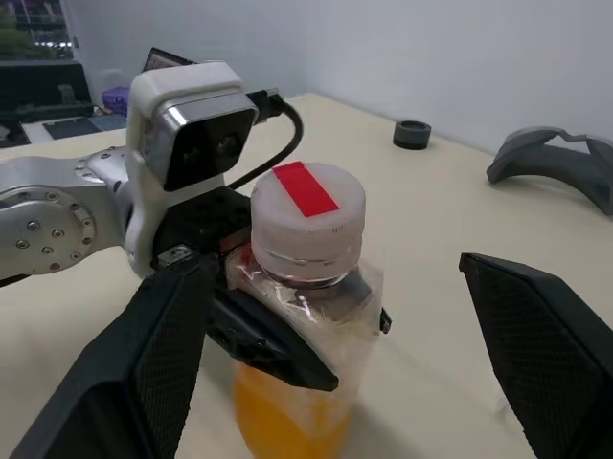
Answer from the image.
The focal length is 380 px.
[INFO] point (310, 208) camera depth: 12.2 centimetres
[INFO] point (268, 311) camera depth: 13.5 centimetres
[INFO] point (76, 230) camera depth: 21.4 centimetres
[INFO] point (175, 333) camera depth: 7.2 centimetres
[INFO] point (561, 348) camera depth: 6.5 centimetres
[INFO] point (322, 220) camera depth: 11.7 centimetres
